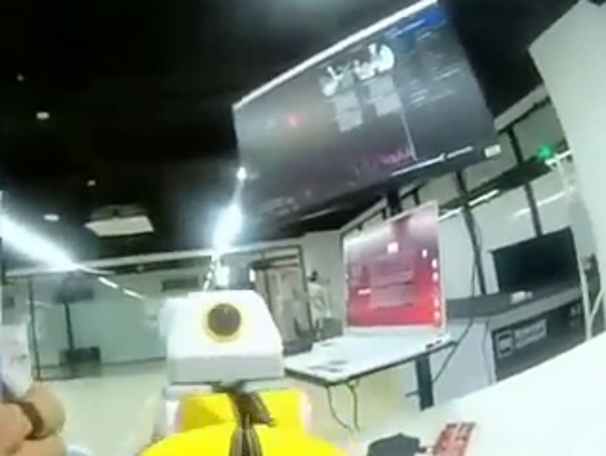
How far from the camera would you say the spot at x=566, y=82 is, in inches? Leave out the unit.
92.5
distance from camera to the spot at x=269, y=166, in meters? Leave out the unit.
0.963
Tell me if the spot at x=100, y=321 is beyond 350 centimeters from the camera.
Yep.
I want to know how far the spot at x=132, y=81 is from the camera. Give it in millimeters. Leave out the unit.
2491
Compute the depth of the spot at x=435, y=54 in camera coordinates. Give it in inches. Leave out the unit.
27.8
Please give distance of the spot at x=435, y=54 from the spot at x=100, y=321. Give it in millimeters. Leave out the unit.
4807
